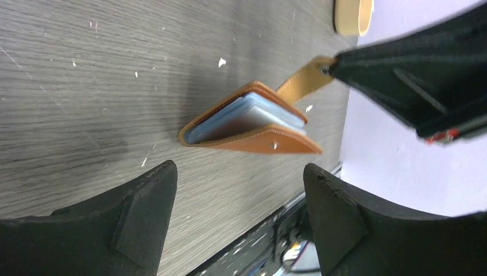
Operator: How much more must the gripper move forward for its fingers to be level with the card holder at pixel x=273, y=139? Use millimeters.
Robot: approx. 30 millimeters
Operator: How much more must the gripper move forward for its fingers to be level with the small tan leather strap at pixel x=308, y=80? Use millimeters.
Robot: approx. 67 millimeters
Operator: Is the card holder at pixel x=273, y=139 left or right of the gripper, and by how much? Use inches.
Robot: 0.9 inches right
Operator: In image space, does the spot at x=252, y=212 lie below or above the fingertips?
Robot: below
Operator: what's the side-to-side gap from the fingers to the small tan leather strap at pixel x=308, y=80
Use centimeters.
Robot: 5.0 centimeters right
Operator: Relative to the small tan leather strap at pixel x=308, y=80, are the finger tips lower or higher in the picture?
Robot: lower
